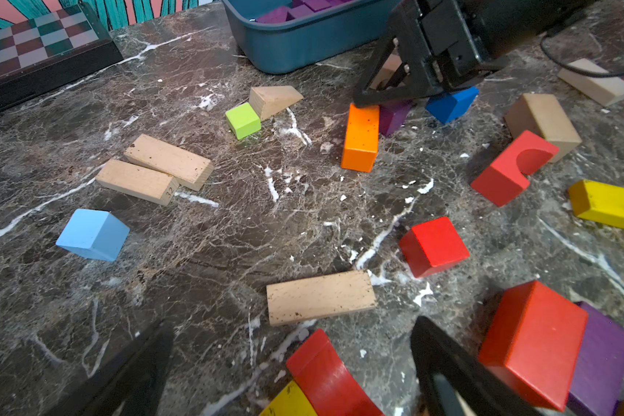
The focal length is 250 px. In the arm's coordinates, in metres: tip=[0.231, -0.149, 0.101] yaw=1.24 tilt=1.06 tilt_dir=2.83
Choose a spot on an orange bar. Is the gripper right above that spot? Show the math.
Orange bar: pixel (361, 139)
Spot straight below the gripper: (296, 346)
Gap right in the image ≈ 0.063 m
Gap up in the image ≈ 0.150 m
Image right, in the arm's axes = (cos(yaw), sin(yaw)) = (cos(1.24), sin(1.24)) = (0.325, 0.946)
Image up, in the arm's axes = (-sin(yaw), cos(yaw)) = (-0.946, 0.325)
Move = gap right · image right + gap up · image up = 0.063 · (0.325, 0.946) + 0.150 · (-0.946, 0.325) = (-0.121, 0.108) m
New position = tip + move = (0.231, -0.149) + (-0.121, 0.108) = (0.110, -0.041) m
Length of the move = √((-0.121)² + 0.108²) = 0.162 m
Lined up (within 0.02 m)? 0.162 ≥ 0.02, so no
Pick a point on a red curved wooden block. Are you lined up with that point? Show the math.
Red curved wooden block: pixel (324, 373)
Spot straight below the gripper: (296, 346)
Gap right in the image ≈ 0.018 m
Gap up in the image ≈ -0.014 m
Image right, in the arm's axes = (cos(yaw), sin(yaw)) = (cos(1.24), sin(1.24)) = (0.325, 0.946)
Image up, in the arm's axes = (-sin(yaw), cos(yaw)) = (-0.946, 0.325)
Move = gap right · image right + gap up · image up = 0.018 · (0.325, 0.946) + (-0.014) · (-0.946, 0.325) = (0.019, 0.012) m
New position = tip + move = (0.231, -0.149) + (0.019, 0.012) = (0.250, -0.137) m
Length of the move = √(0.019² + 0.012²) = 0.022 m
Lined up (within 0.02 m)? 0.022 ≥ 0.02, so no
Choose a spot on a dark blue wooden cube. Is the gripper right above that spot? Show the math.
Dark blue wooden cube: pixel (450, 103)
Spot straight below the gripper: (296, 346)
Gap right in the image ≈ 0.162 m
Gap up in the image ≈ 0.197 m
Image right, in the arm's axes = (cos(yaw), sin(yaw)) = (cos(1.24), sin(1.24)) = (0.325, 0.946)
Image up, in the arm's axes = (-sin(yaw), cos(yaw)) = (-0.946, 0.325)
Move = gap right · image right + gap up · image up = 0.162 · (0.325, 0.946) + 0.197 · (-0.946, 0.325) = (-0.134, 0.217) m
New position = tip + move = (0.231, -0.149) + (-0.134, 0.217) = (0.097, 0.068) m
Length of the move = √((-0.134)² + 0.217²) = 0.255 m
Lined up (within 0.02 m)? 0.255 ≥ 0.02, so no
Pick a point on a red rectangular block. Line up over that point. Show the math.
Red rectangular block: pixel (534, 342)
Spot straight below the gripper: (296, 346)
Gap right in the image ≈ 0.138 m
Gap up in the image ≈ -0.001 m
Image right, in the arm's axes = (cos(yaw), sin(yaw)) = (cos(1.24), sin(1.24)) = (0.325, 0.946)
Image up, in the arm's axes = (-sin(yaw), cos(yaw)) = (-0.946, 0.325)
Move = gap right · image right + gap up · image up = 0.138 · (0.325, 0.946) + (-0.001) · (-0.946, 0.325) = (0.046, 0.130) m
New position = tip + move = (0.231, -0.149) + (0.046, 0.130) = (0.277, -0.019) m
Length of the move = √(0.046² + 0.130²) = 0.138 m
Lined up to begin with (within 0.02 m)? 0.138 ≥ 0.02, so no
